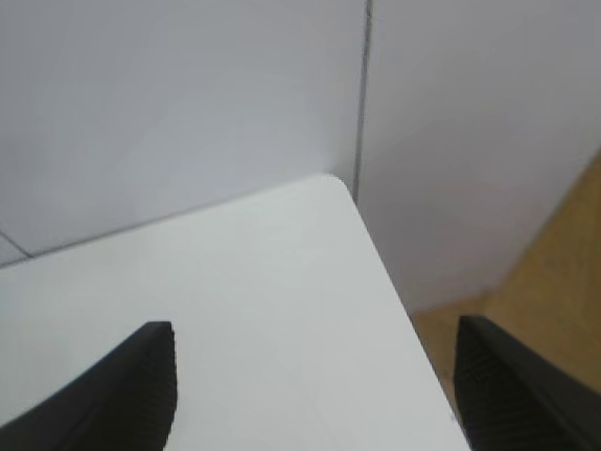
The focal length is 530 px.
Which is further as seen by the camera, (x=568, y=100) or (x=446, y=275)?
(x=446, y=275)

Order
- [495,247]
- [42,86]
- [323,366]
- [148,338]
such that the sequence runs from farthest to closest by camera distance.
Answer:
[495,247]
[323,366]
[42,86]
[148,338]

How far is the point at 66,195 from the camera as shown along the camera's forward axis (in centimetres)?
48.1

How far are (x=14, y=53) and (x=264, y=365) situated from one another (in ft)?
1.093

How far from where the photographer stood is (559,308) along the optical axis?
1349 mm

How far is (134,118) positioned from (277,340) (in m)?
0.250

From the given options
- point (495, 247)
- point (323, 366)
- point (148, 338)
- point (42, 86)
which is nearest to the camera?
point (148, 338)

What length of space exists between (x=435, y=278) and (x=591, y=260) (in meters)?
0.760

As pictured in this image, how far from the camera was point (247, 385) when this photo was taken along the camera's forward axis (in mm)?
507

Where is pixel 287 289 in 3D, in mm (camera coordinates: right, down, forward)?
(-13, 67, 566)

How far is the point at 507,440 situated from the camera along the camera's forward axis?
9.5 centimetres

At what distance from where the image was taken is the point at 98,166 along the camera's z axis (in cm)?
46.3

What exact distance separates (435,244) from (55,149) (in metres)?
0.534

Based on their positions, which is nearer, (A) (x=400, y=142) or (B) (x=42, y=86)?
(B) (x=42, y=86)

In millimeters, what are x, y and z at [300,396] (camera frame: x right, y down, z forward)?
(0, 158, 499)

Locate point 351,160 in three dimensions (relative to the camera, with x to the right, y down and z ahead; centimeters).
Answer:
(5.3, -6.7, 55.4)

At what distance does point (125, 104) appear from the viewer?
1.324 feet

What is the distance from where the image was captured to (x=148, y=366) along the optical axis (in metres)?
0.103

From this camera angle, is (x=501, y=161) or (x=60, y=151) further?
(x=501, y=161)

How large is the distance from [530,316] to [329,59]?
1.133 metres

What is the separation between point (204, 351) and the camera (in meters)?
0.529

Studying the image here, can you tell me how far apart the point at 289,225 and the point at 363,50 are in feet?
0.808

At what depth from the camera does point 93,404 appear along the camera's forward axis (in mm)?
85
